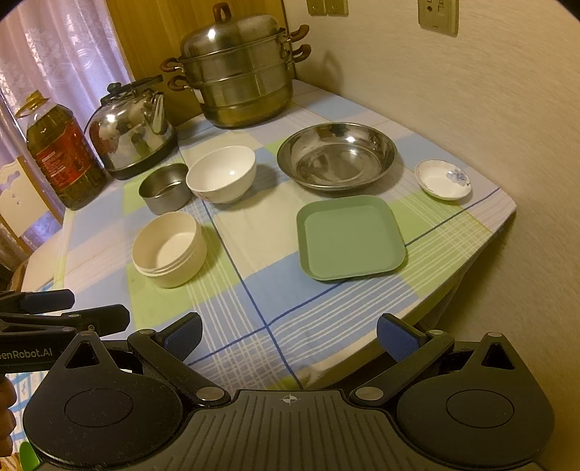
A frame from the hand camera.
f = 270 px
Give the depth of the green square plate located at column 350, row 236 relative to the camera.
Approx. 37.2 cm.
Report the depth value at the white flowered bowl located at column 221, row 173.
Approx. 47.5 cm.
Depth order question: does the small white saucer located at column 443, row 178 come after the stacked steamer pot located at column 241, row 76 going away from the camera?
No.
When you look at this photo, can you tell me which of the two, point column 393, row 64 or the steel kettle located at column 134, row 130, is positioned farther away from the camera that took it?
The steel kettle located at column 134, row 130.
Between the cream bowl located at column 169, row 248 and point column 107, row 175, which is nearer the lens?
The cream bowl located at column 169, row 248.
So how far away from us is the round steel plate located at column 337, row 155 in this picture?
Approx. 48.6 cm.
